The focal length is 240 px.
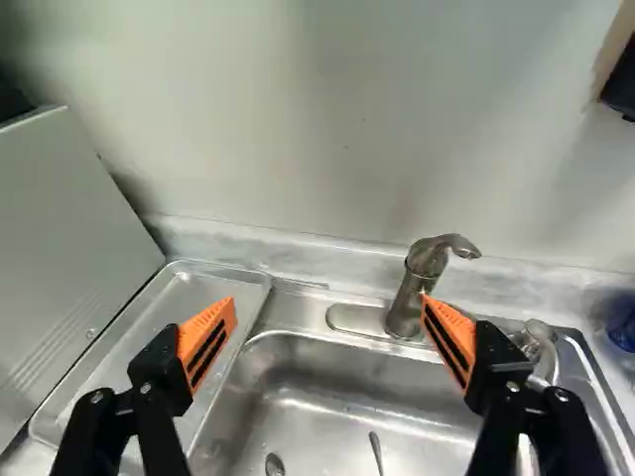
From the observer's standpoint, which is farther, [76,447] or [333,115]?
[333,115]

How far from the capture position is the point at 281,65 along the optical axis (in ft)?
0.90

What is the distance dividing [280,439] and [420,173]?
540mm

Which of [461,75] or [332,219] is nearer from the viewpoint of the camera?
[461,75]

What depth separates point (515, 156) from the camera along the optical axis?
29.0 centimetres

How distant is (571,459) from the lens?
0.08m

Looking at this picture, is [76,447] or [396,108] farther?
[396,108]

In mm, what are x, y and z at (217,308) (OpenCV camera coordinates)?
(-71, 40, 154)

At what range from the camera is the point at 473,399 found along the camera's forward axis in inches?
4.60

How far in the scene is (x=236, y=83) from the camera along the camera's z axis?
0.30m

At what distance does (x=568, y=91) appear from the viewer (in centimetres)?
23.6

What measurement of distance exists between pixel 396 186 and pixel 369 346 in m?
0.26

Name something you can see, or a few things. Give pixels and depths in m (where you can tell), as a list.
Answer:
- metal tray (179, 316)
- faucet (405, 297): 0.326 m

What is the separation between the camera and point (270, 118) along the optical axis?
319 millimetres

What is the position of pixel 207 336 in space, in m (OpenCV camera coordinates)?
(-0.071, 0.053, 0.141)

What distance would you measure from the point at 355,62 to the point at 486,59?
5.28 inches

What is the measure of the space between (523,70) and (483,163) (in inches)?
3.93

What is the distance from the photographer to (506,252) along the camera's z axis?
39.0 cm
